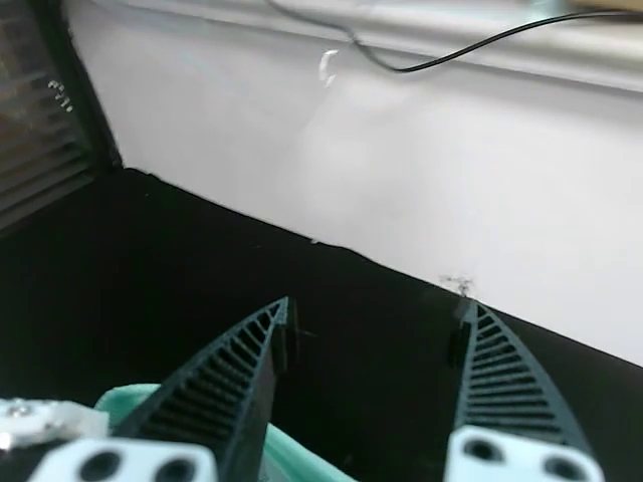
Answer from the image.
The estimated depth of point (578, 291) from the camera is 38.4 cm.
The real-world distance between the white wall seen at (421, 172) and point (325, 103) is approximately 10.4 cm.
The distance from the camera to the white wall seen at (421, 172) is 39.4 cm.
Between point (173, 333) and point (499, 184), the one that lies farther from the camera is point (173, 333).
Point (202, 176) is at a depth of 59.5 cm.
